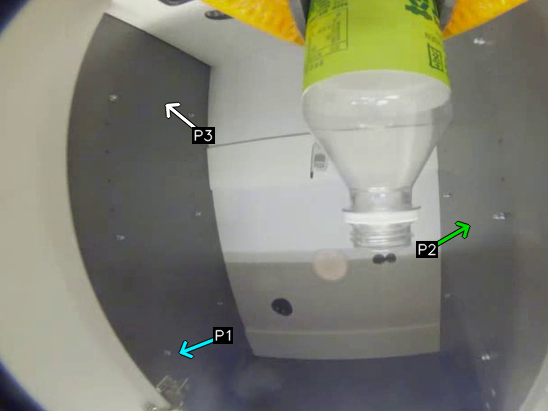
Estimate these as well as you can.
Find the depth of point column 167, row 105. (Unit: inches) 14.5 inches.
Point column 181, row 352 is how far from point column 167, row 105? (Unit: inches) Around 14.6 inches.
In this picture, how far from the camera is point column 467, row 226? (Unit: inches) That's 10.0 inches.
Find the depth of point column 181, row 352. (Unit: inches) I'd estimate 13.4 inches.
